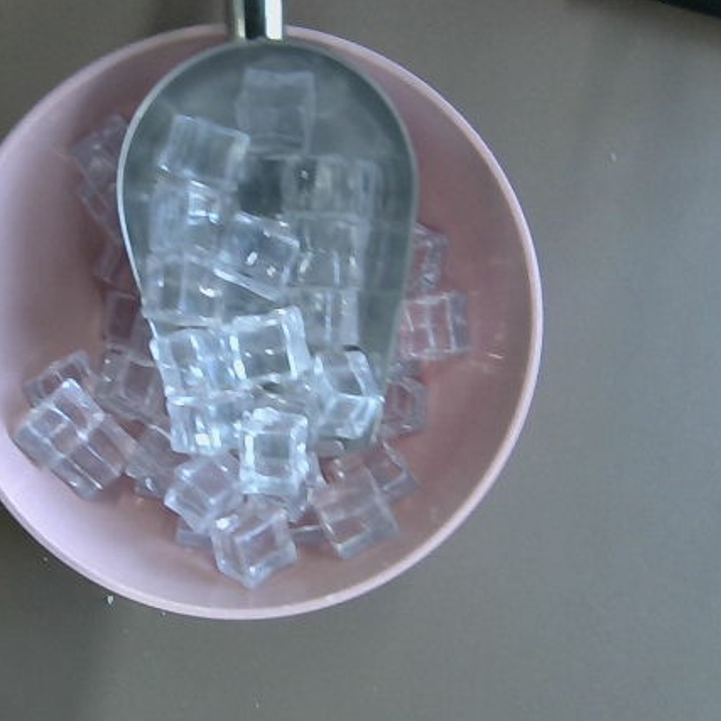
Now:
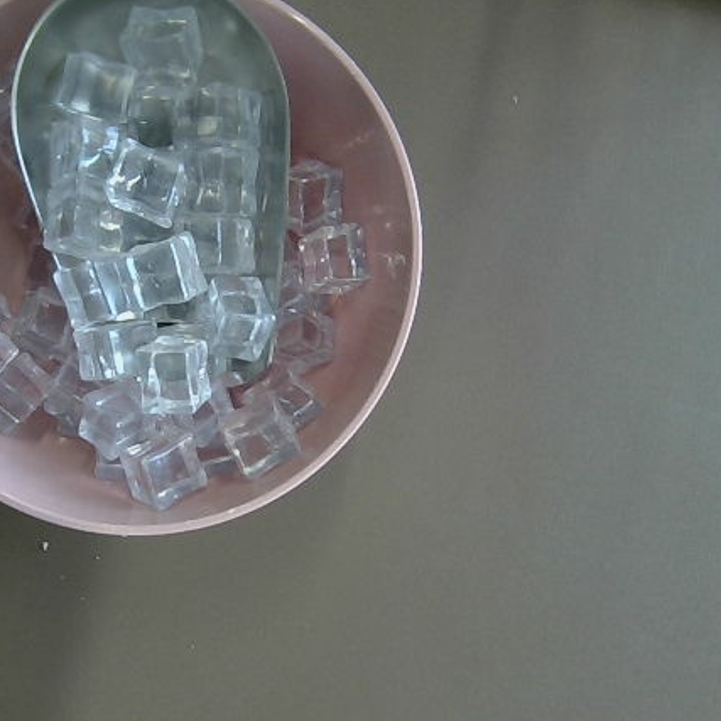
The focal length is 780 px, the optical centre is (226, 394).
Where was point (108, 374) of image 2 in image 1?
[203, 447]
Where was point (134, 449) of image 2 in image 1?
[222, 523]
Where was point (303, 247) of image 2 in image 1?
[399, 313]
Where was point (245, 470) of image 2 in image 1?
[338, 546]
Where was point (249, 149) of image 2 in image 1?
[359, 219]
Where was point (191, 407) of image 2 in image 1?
[289, 487]
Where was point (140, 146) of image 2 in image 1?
[248, 215]
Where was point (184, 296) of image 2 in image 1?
[292, 374]
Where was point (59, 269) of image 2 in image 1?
[156, 337]
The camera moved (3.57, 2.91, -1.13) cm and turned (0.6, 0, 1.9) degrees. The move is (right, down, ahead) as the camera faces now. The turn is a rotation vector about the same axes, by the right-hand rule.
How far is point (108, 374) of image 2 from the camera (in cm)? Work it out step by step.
Match in image 1: (203, 447)
Lens distortion: small
Corrected for the turn = (203, 447) rotated by (-0.6, 0, -1.9) degrees = (205, 456)
Parallax in x = 205 − 108 = 97 px
Pixels from centre = 205 − 226 = -21 px
Depth = (focal length × move right − pixels from centre × move ahead) ÷ parallax = (780 × 3.57 − (-21) × (-1.13)) ÷ 97 = (2784.6 − 23.73) ÷ 97 = 2760.87 ÷ 97 = 28.5 cm
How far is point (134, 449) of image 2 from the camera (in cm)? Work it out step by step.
Match in image 1: (222, 523)
Lens distortion: small
Corrected for the turn = (222, 523) rotated by (-0.6, 0, -1.9) degrees = (226, 531)
Parallax in x = 226 − 134 = 92 px
Pixels from centre = 226 − 226 = 0 px
Depth = (focal length × move right − pixels from centre × move ahead) ÷ parallax = (780 × 3.57 − 0 × (-1.13)) ÷ 92 = (2784.6 − 0) ÷ 92 = 2784.6 ÷ 92 = 30.3 cm
